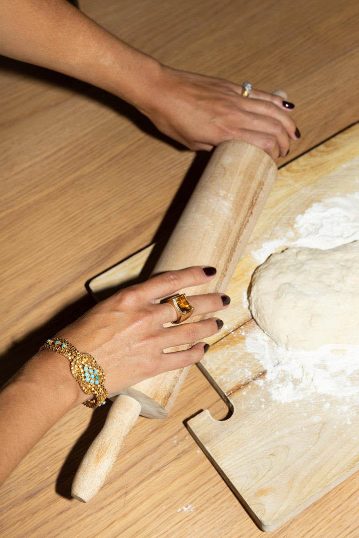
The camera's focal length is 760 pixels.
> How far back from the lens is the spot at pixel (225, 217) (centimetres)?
about 76.2 cm
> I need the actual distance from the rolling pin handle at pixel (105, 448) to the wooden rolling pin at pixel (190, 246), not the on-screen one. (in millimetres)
about 210 mm
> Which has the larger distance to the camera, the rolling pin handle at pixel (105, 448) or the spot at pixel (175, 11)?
the spot at pixel (175, 11)
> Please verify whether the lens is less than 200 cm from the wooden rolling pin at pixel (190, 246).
yep
